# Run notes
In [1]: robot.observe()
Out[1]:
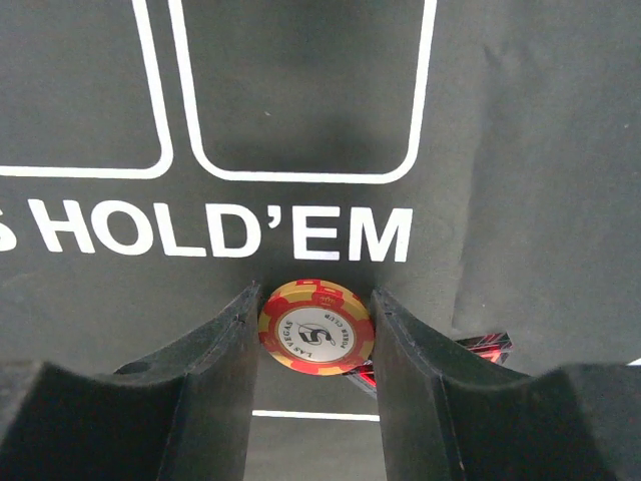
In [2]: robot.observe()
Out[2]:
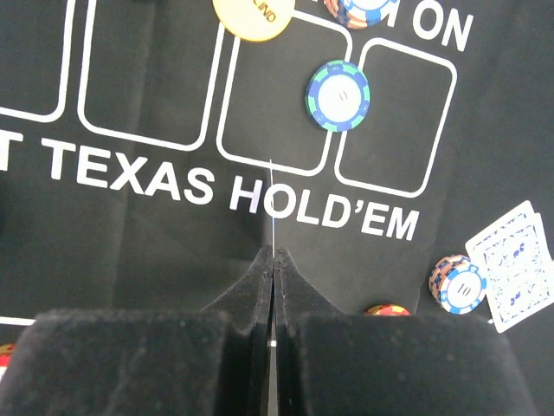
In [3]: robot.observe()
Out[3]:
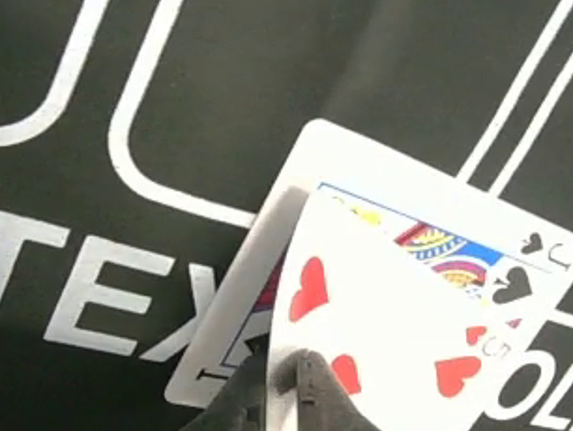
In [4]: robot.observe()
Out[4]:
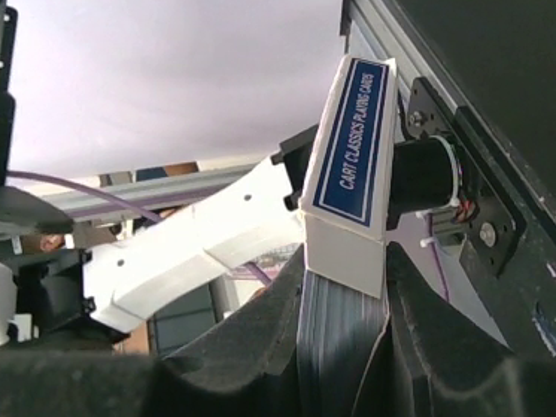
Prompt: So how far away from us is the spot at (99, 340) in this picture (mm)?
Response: 502 mm

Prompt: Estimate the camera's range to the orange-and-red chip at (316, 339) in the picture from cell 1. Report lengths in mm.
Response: 138 mm

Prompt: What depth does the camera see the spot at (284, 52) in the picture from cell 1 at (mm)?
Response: 111 mm

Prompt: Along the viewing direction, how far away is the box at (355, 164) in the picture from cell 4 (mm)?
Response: 131 mm

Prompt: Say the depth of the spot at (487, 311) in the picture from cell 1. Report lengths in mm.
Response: 157 mm

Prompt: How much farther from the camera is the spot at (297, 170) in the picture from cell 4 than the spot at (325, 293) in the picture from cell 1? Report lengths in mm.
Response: 337 mm

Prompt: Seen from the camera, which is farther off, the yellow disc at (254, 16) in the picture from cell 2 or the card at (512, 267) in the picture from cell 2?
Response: the card

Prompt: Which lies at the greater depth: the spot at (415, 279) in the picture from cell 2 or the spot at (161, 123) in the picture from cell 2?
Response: the spot at (415, 279) in the picture from cell 2

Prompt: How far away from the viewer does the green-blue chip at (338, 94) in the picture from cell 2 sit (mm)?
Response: 207 mm

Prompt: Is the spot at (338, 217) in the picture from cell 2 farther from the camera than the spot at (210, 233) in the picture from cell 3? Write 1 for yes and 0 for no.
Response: 1

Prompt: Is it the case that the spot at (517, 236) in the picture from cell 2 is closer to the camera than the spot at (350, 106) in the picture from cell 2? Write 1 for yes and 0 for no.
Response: 0

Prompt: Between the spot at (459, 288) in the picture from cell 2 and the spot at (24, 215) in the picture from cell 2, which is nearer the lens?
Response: the spot at (24, 215) in the picture from cell 2

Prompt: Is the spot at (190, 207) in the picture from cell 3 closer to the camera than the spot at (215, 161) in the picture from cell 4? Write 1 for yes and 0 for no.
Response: 1

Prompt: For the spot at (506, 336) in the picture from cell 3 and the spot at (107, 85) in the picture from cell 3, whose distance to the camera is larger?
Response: the spot at (506, 336) in the picture from cell 3

